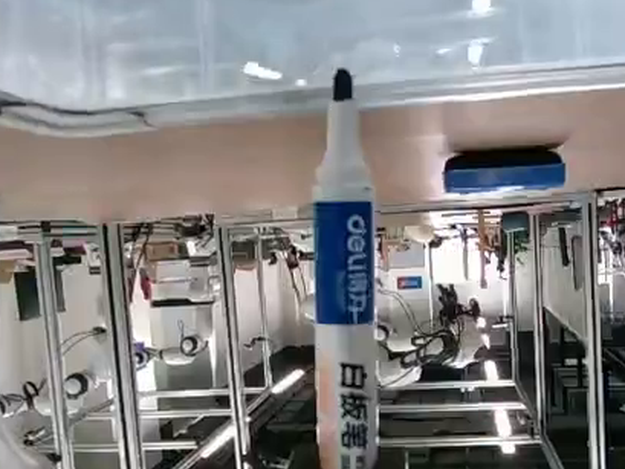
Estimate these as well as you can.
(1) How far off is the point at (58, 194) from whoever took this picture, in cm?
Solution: 70.3 cm
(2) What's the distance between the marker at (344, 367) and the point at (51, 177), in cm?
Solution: 47.3 cm
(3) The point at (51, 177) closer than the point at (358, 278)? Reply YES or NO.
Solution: NO
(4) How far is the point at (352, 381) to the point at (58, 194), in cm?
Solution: 64.3 cm
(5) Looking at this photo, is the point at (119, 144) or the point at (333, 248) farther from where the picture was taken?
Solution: The point at (119, 144)
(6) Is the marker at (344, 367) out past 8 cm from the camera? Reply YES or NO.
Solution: YES
